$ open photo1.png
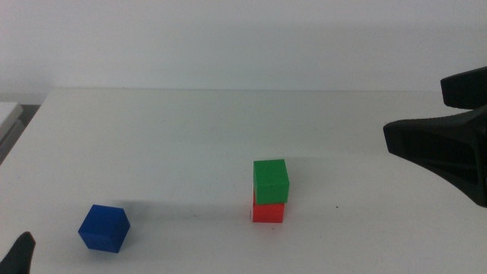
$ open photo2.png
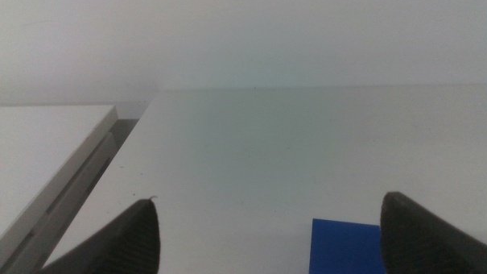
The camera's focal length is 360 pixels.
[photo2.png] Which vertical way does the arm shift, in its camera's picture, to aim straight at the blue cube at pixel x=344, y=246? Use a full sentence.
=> The gripper, to aim squarely at the blue cube at pixel x=344, y=246, must move in the image down.
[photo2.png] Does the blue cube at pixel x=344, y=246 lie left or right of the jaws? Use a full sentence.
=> To reach the blue cube at pixel x=344, y=246, the hand has to go right.
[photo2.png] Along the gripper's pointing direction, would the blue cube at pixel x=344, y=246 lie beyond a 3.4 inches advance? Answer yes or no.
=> Yes.
